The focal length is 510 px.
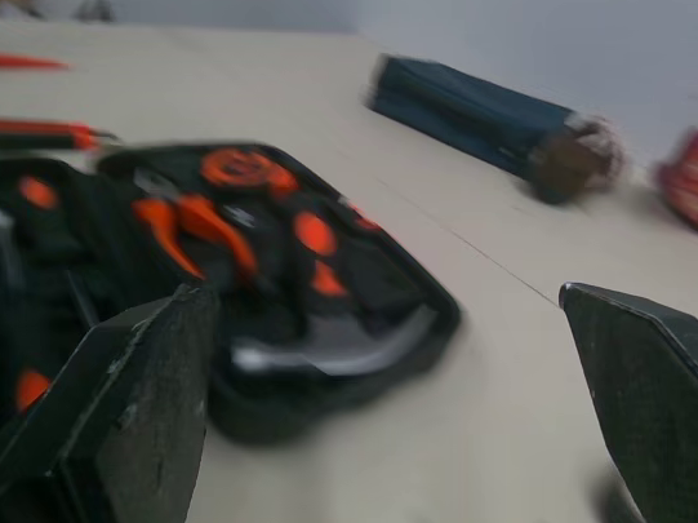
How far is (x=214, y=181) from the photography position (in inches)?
13.00

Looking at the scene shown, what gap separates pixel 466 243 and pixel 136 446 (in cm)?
34.1

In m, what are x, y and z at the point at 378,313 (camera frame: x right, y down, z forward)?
(0.015, 0.026, 0.261)

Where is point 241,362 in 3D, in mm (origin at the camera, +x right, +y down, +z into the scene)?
(-45, 42, 214)

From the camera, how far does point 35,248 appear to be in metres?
0.251

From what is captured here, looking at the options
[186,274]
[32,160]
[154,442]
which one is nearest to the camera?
[154,442]

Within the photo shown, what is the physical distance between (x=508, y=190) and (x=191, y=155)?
297 millimetres

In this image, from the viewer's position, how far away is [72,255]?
251 millimetres

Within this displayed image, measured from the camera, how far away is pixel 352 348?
0.766ft

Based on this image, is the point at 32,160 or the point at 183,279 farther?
the point at 32,160

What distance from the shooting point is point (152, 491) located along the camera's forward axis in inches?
2.59

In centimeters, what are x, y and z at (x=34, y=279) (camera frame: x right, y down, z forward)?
(-14.6, 0.8, 23.6)

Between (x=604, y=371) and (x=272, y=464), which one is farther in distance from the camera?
(x=272, y=464)

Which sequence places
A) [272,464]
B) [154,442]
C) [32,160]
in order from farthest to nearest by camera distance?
[32,160] > [272,464] > [154,442]

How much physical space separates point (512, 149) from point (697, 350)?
0.492 m

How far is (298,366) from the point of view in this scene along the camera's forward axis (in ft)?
0.723

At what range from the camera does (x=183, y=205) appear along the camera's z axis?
305 mm

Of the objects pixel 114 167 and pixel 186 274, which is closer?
pixel 186 274

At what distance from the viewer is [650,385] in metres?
0.070

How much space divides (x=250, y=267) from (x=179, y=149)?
0.472 ft

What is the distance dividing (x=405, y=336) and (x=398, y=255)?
0.065m

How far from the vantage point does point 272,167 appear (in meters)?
0.358

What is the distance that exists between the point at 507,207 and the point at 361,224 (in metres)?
0.194
